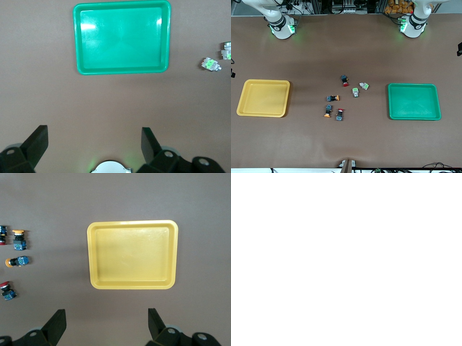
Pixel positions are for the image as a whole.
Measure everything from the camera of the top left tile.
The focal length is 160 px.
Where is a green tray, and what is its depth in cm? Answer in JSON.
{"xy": [122, 37], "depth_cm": 59.0}
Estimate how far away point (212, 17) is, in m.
0.569
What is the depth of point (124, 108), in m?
0.657
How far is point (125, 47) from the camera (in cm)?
59.8
